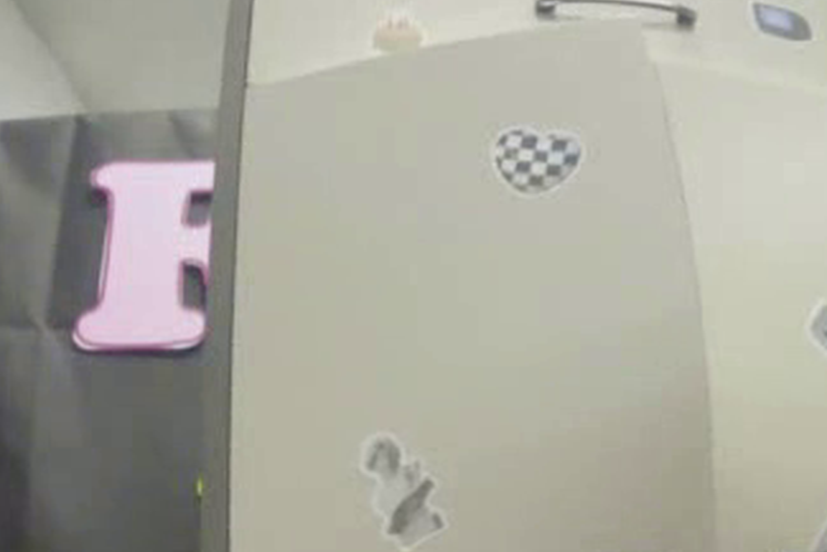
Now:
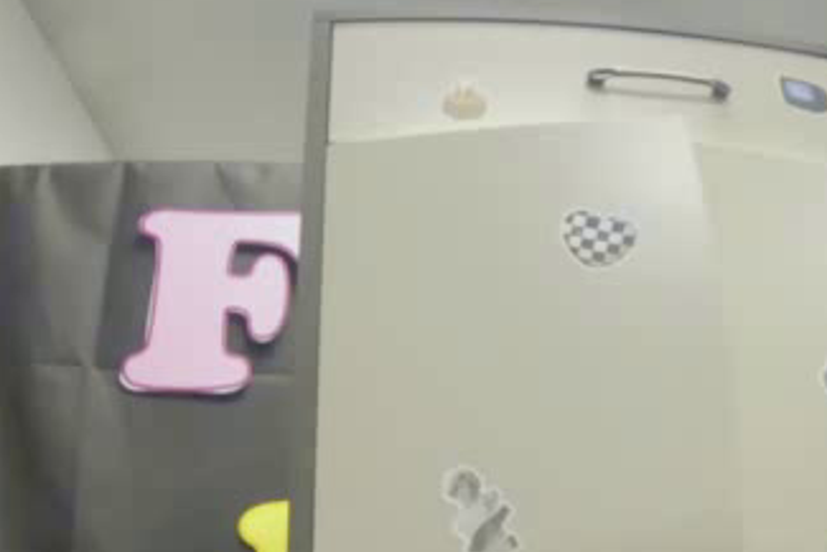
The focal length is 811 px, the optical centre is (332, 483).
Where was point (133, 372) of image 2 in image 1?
[87, 331]
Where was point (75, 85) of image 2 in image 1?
[39, 34]
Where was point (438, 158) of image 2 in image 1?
[366, 95]
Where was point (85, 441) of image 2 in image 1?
[39, 404]
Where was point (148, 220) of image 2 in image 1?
[101, 173]
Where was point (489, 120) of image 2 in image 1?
[423, 53]
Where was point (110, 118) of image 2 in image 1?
[78, 65]
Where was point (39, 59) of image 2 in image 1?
[0, 12]
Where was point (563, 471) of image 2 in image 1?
[504, 437]
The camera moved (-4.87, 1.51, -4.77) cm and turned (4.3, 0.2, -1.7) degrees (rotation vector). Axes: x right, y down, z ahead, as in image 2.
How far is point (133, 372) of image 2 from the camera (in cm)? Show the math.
In image 1: (87, 331)
Lens distortion: too large to triangulate
Depth ≈ 110.1 cm
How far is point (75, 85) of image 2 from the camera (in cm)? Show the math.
In image 1: (39, 34)
Lens distortion: too large to triangulate
Depth ≈ 257.9 cm
